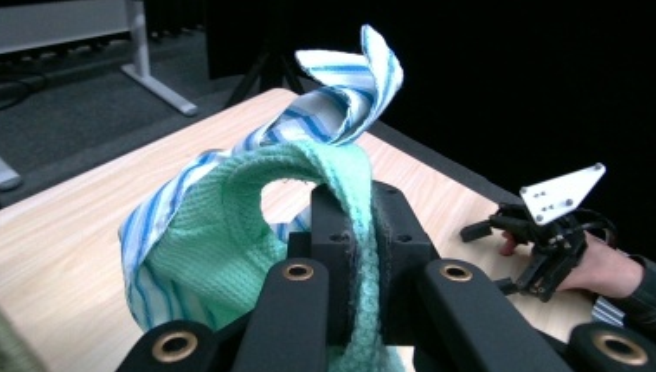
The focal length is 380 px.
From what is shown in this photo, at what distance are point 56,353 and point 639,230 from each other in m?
1.00

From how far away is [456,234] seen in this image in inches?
20.85

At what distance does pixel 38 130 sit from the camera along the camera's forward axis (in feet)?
4.70

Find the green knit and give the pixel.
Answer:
(239,232)

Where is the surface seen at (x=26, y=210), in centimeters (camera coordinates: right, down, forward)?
(-33.0, 2.6, 40.1)

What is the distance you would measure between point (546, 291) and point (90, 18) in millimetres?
1861

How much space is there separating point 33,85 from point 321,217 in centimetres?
206.3

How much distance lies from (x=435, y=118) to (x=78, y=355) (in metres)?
0.97

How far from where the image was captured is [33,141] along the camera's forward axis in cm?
138.6

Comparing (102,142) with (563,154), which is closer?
(563,154)

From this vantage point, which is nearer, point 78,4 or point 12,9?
point 12,9

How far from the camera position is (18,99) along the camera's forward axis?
1.53m

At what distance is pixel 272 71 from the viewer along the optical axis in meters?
1.74

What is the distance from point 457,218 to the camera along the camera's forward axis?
1.821ft

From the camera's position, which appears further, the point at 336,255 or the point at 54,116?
the point at 54,116

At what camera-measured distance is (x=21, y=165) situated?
1294 millimetres

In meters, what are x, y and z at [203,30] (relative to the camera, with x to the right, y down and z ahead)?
(-0.806, -1.008, 2.410)

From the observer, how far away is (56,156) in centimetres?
135.3
